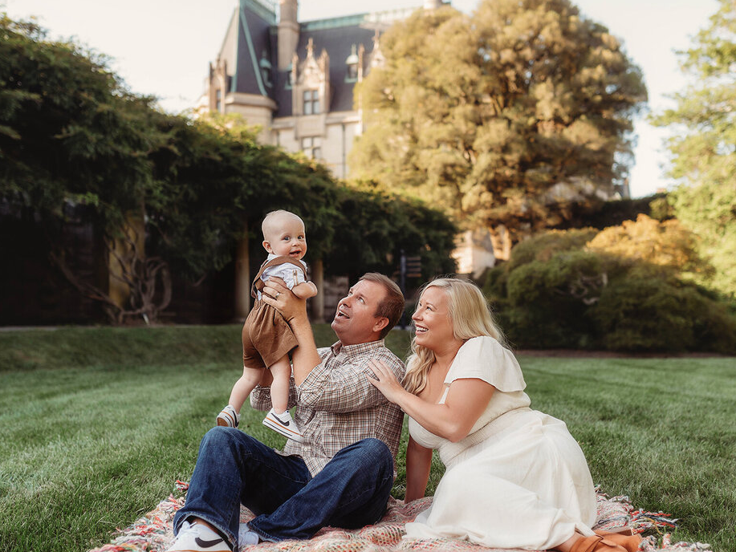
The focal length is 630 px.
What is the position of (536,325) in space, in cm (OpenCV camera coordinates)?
(455, 134, 1690)

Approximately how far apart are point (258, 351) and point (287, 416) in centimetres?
33

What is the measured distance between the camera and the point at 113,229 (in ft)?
40.6

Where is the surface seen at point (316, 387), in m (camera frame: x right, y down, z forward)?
(-0.20, 0.43, 2.42)

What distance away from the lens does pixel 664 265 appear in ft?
53.5

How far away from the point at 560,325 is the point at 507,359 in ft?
50.1

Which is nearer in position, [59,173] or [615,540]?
[615,540]

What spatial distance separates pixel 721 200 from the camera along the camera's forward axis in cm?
1880

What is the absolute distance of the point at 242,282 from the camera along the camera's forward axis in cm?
1669

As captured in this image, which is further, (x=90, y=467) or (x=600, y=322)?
(x=600, y=322)

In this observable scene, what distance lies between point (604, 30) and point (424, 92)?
25.7 feet

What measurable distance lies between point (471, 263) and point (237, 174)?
18.7 m

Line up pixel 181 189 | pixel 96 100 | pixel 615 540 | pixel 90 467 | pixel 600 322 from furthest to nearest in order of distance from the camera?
pixel 600 322
pixel 181 189
pixel 96 100
pixel 90 467
pixel 615 540

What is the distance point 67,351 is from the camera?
1092 centimetres

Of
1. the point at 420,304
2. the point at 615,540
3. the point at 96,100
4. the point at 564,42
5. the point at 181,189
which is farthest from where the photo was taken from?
the point at 564,42

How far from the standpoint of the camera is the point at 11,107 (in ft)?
32.2

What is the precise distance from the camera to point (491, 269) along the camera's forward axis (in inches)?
768

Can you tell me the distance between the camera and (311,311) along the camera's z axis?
19.6m

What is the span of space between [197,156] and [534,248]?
984 cm

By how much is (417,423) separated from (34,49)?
10176 millimetres

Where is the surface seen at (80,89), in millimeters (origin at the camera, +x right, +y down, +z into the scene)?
(-4802, -3118, 10816)

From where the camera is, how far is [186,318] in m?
16.7

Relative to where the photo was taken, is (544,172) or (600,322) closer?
(600,322)
